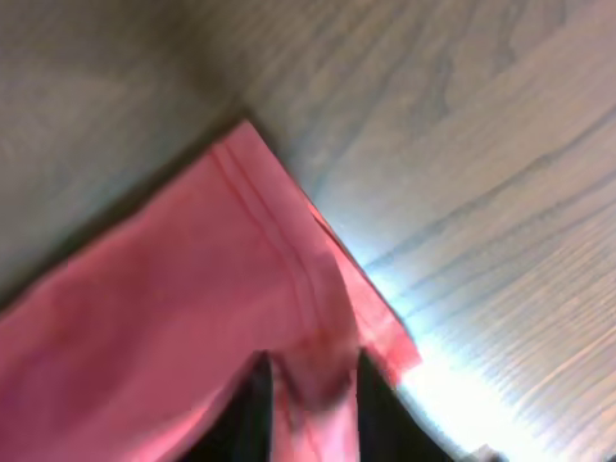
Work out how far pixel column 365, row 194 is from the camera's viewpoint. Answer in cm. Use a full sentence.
The estimated depth of pixel column 365, row 194 from the camera is 18.6 centimeters.
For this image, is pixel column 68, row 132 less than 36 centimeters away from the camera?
yes
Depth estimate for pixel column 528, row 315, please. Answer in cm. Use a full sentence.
The camera is separated from pixel column 528, row 315 by 22.5 centimeters.
